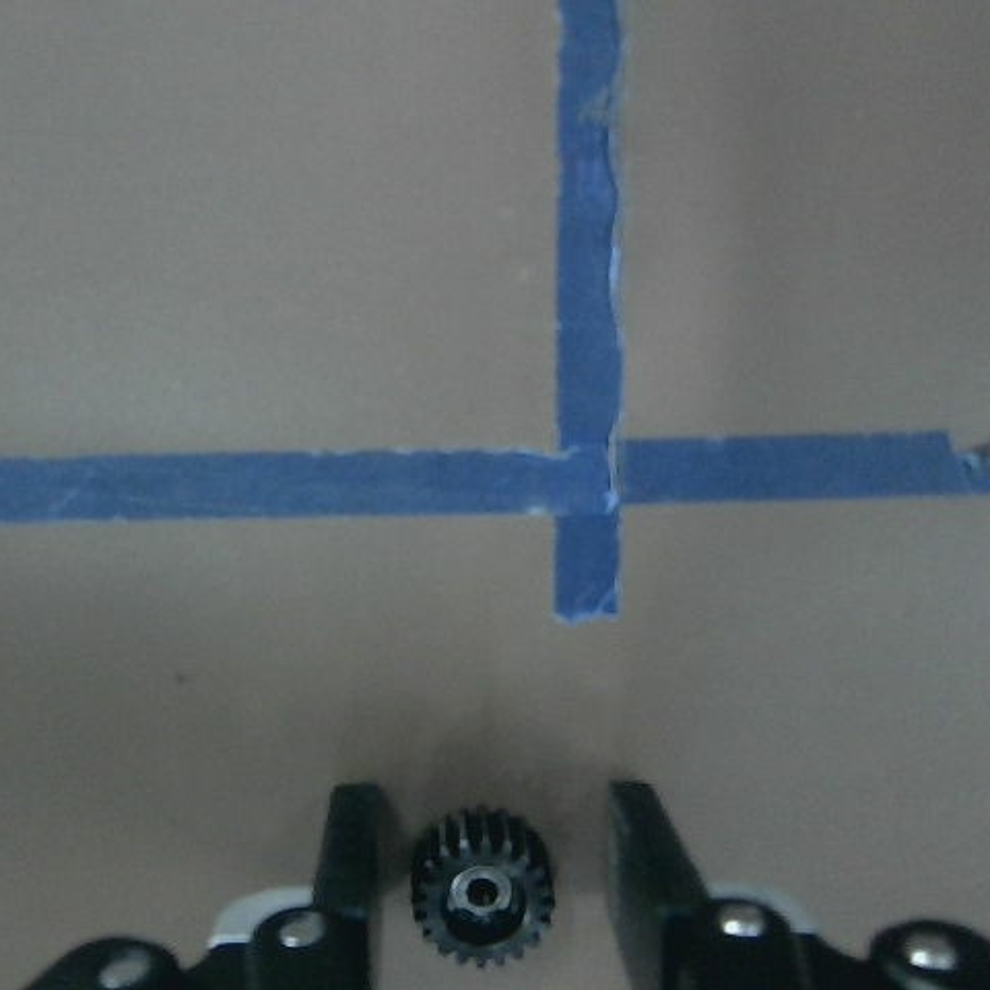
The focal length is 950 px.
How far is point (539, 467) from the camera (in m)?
0.143
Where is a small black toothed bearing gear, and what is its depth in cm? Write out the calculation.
Location: (481, 871)
Edges: (413, 887), (551, 887)
Span in pixels = 551 - 413 = 138 px
Physical span: about 2.1 cm
Distance from the camera = focal length * physical span / span in pixels = 950 * 2.1 / 138 = 14.5 cm
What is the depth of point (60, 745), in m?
0.150
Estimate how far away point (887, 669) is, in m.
0.150
